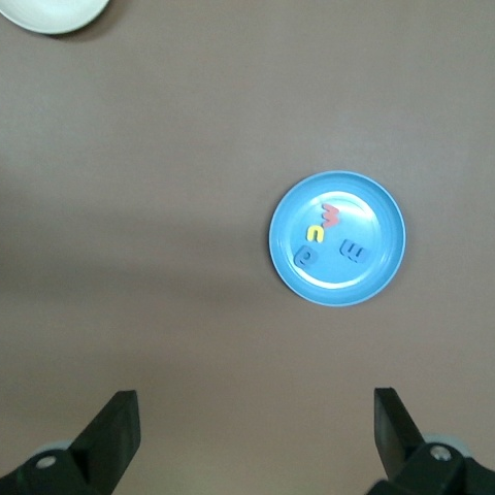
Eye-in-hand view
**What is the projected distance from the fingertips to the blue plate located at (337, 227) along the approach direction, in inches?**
The fingertips would draw even with the blue plate located at (337, 227) after a forward move of 17.2 in.

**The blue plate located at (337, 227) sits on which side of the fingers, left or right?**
The blue plate located at (337, 227) is positioned to the gripper's right.

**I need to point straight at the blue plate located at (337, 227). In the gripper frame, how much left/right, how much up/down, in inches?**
In the tool frame, pointing the fingers straight at the blue plate located at (337, 227) calls for a shift of 3.7 in right and 1.6 in up.

